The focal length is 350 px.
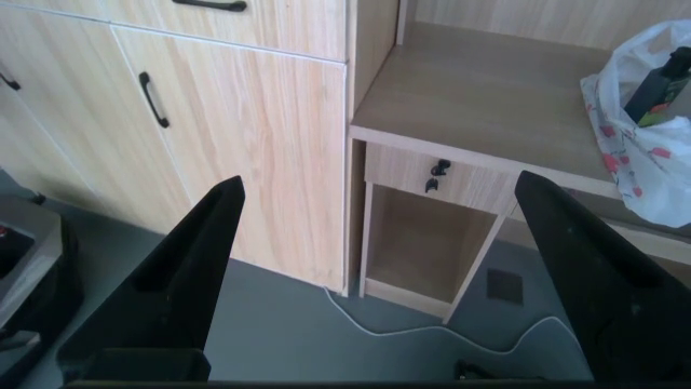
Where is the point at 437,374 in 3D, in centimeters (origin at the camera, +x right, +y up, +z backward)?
(25.1, -46.8, -96.6)

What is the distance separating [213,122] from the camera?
70.3cm

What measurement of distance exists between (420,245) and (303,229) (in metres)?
0.409

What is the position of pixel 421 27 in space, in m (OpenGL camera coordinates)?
(0.181, 0.414, -0.839)

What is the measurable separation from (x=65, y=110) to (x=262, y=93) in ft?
1.917

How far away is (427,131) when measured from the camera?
1.982 feet

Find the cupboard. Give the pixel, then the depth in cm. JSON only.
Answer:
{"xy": [239, 141], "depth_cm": 71.8}

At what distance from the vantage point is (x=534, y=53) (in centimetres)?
77.1

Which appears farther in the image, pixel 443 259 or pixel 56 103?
pixel 443 259

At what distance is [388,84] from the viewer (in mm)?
691

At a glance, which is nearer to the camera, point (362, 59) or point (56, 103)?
point (362, 59)

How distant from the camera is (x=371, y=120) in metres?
0.619

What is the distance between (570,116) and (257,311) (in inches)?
36.99

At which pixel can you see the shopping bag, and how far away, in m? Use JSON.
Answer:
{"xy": [637, 130], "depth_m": 0.501}

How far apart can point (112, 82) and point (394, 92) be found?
571mm

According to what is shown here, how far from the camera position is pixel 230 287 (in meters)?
1.120

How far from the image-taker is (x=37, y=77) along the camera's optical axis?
792 millimetres

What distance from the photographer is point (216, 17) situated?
1.772 ft

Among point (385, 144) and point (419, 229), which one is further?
point (419, 229)
